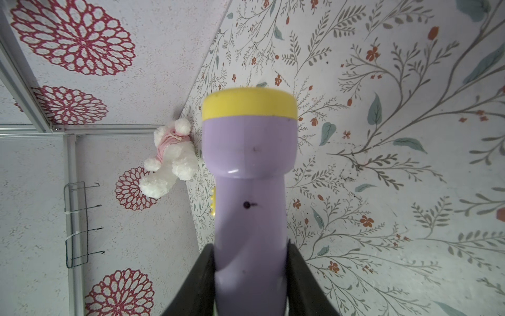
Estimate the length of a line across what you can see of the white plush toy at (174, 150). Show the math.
Actual size: about 24.1 cm
Edges: (163, 195), (183, 118)
Size in the image = sqrt((183 - 163)^2 + (195 - 118)^2) = 80 px
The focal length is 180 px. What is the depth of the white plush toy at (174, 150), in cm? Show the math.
Distance from the camera = focal length * actual size / size in the image = 180 * 24.1 / 80 = 54.2 cm
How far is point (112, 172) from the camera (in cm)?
69.3
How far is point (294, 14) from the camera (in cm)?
27.3
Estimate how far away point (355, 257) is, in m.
0.233
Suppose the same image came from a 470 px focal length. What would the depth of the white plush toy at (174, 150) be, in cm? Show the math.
Distance from the camera = focal length * actual size / size in the image = 470 * 24.1 / 80 = 141.6 cm
